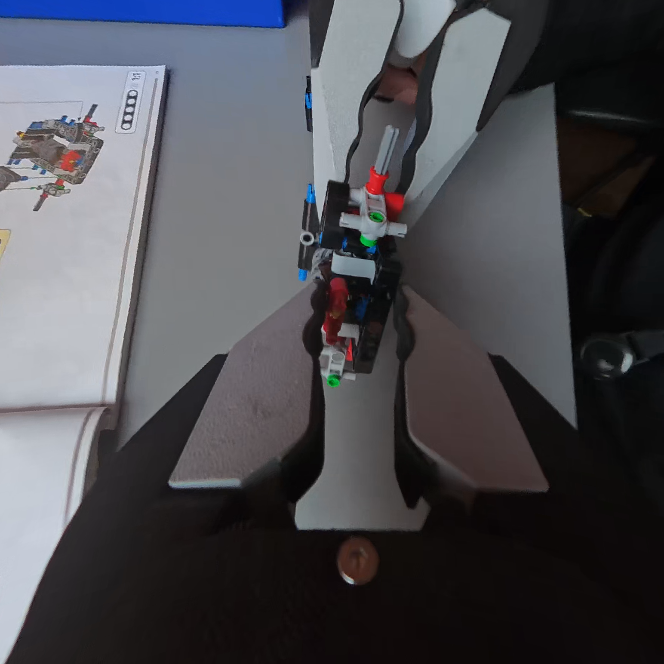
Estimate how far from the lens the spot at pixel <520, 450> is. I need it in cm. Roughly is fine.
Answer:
7
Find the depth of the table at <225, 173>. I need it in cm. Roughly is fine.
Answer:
25
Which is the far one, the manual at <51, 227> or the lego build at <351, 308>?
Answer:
manual
